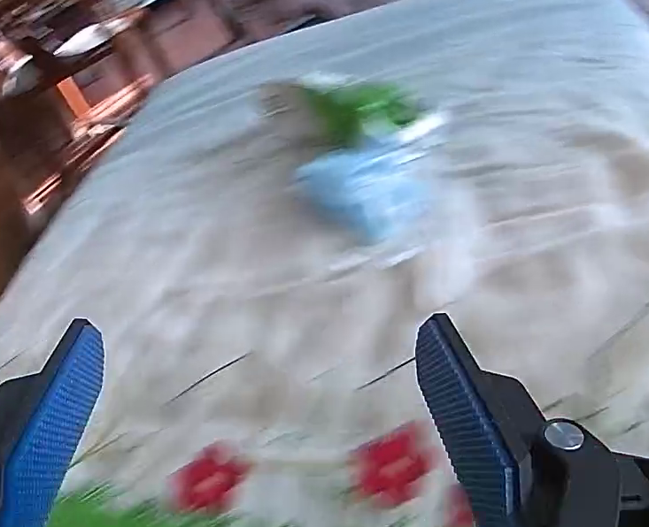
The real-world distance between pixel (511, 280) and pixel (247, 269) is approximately 0.14 metres.
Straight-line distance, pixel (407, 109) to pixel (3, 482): 0.27 metres.
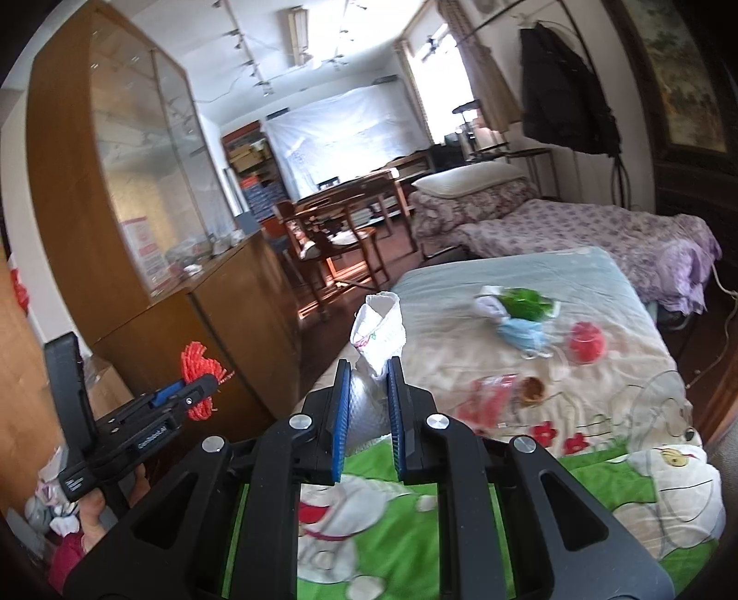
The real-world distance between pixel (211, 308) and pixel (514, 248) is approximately 1.08 metres.
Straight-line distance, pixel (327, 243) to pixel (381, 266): 0.56 metres.
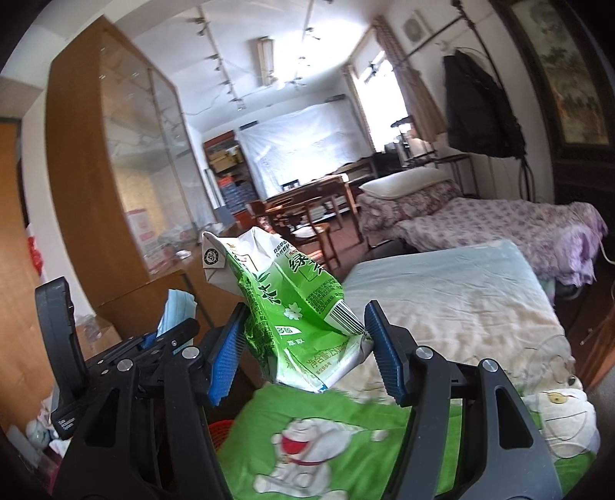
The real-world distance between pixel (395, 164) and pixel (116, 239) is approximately 3.35 metres.
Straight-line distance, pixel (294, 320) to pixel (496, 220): 1.40 metres.
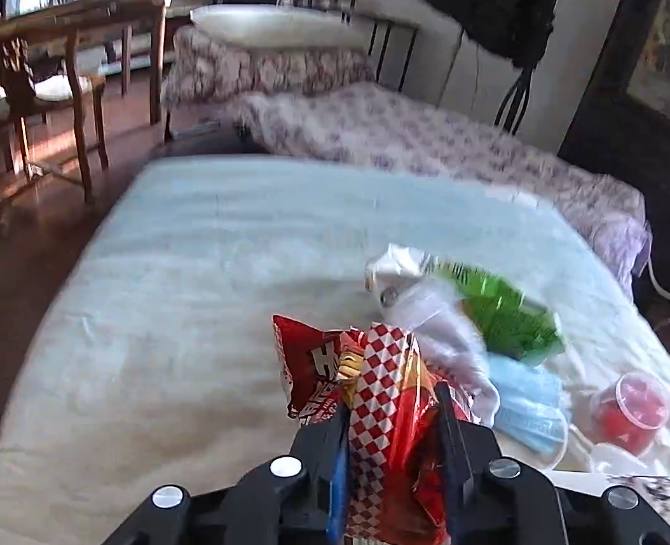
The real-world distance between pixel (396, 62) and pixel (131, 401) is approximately 1.97 metres.
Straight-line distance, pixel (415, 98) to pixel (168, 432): 1.86 metres.
